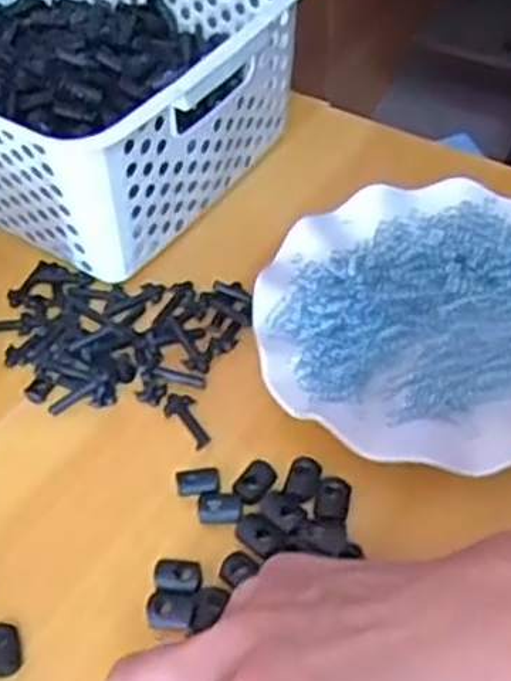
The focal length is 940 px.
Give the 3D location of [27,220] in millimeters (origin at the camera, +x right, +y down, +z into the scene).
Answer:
(-130, -68, 529)

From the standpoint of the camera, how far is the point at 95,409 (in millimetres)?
470

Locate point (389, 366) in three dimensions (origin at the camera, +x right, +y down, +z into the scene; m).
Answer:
(0.064, 0.012, 0.459)

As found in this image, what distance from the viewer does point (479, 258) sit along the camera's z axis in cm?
49.7

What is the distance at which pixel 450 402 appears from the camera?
452 millimetres

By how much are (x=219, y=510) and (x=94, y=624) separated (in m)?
0.07

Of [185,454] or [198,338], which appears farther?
[198,338]

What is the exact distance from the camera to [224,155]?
54.2 centimetres

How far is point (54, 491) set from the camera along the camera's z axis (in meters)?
0.45

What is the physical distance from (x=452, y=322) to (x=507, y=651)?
21.8 cm

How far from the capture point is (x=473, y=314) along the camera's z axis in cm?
48.1

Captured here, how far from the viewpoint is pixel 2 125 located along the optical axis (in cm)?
45.9

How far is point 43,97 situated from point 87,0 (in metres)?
0.11

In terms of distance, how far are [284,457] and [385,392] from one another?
0.06m

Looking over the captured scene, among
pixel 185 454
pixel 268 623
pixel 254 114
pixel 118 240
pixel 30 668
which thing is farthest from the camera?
pixel 254 114

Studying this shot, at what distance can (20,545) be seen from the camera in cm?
42.9

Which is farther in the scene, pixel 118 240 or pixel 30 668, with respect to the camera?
pixel 118 240

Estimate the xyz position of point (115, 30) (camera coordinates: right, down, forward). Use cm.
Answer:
(-9.0, -19.9, 59.4)

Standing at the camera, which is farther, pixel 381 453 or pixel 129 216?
pixel 129 216

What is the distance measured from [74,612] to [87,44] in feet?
1.18

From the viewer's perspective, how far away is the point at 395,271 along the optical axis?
486mm

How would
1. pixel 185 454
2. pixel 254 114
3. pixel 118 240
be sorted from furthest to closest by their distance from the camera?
pixel 254 114 > pixel 118 240 > pixel 185 454

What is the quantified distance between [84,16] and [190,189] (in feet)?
0.57
